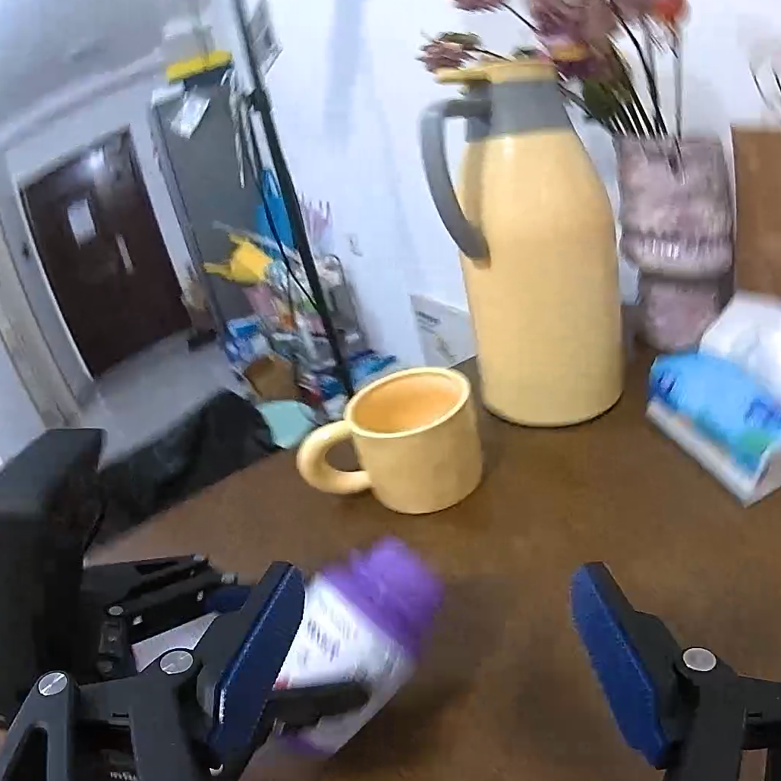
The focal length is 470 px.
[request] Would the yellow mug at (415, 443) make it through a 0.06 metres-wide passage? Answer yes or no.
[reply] No
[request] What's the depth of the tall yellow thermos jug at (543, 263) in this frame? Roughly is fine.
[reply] 32 centimetres
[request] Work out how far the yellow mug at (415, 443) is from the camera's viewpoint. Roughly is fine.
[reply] 31 centimetres
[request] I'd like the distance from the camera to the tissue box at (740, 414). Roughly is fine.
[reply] 28 centimetres
